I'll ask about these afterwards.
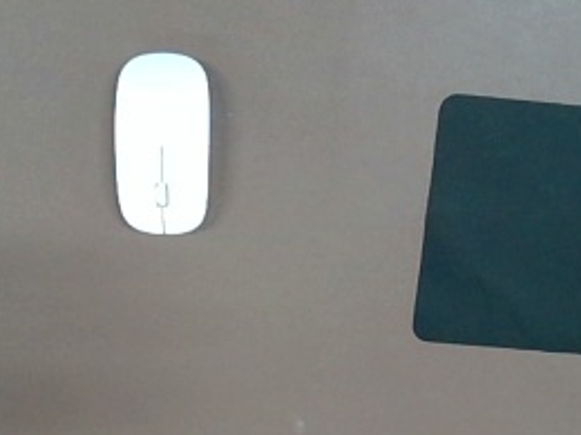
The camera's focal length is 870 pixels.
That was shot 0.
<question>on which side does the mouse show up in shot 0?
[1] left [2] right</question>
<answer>[1]</answer>
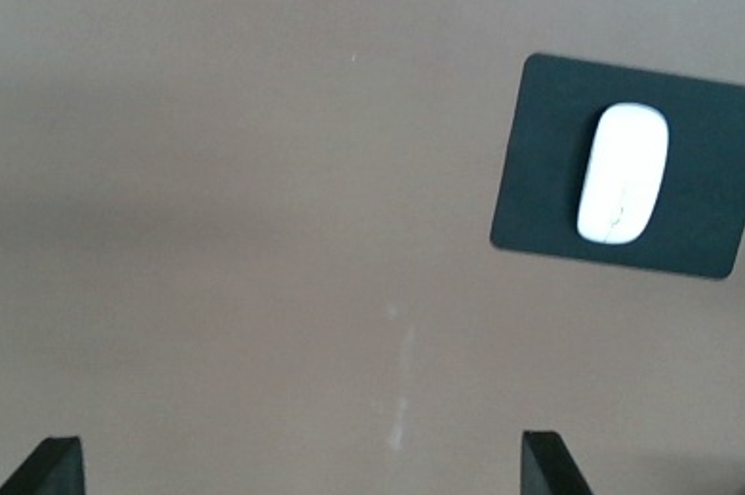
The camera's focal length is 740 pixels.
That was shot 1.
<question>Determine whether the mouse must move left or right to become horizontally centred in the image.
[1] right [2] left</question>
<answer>[2]</answer>
